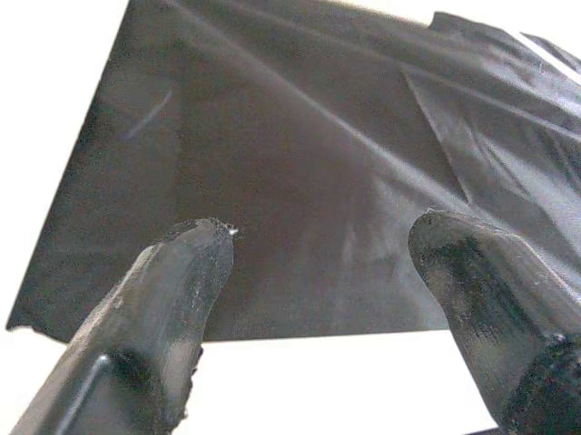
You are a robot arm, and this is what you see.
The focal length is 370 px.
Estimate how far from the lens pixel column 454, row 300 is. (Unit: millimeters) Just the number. 80
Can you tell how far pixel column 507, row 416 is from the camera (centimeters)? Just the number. 6.5
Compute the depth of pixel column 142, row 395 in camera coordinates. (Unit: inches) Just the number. 2.3
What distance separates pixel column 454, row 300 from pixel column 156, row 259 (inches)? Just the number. 2.5
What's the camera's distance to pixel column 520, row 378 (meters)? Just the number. 0.061
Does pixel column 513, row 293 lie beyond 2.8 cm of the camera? Yes
